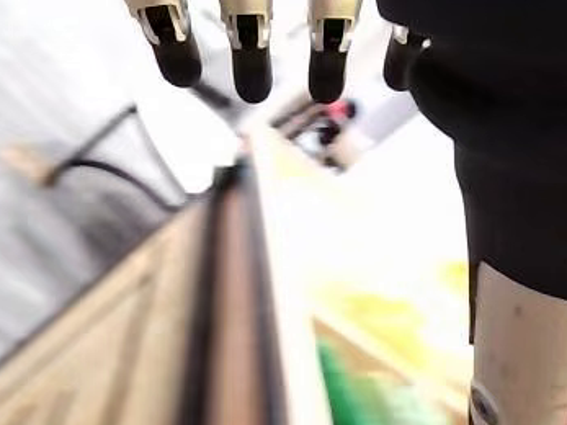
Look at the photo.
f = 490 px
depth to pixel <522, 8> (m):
0.05
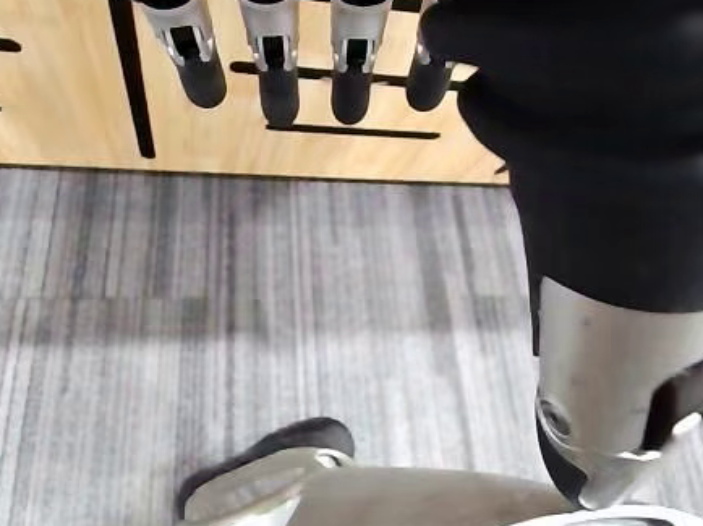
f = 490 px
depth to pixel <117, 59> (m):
0.39
